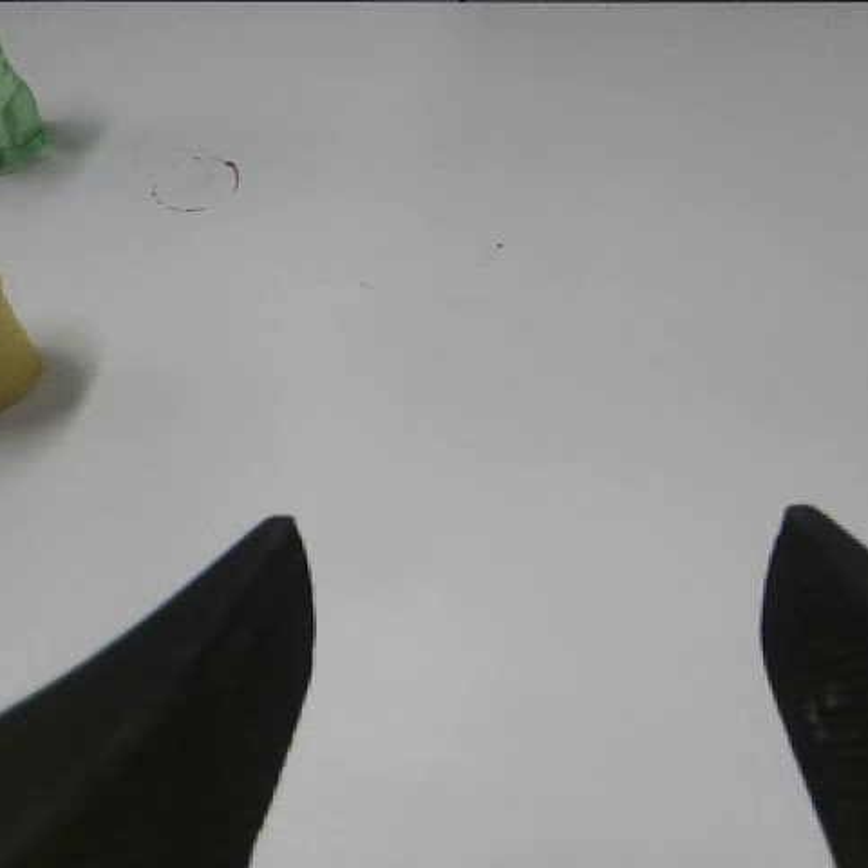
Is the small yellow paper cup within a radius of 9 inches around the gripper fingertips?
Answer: no
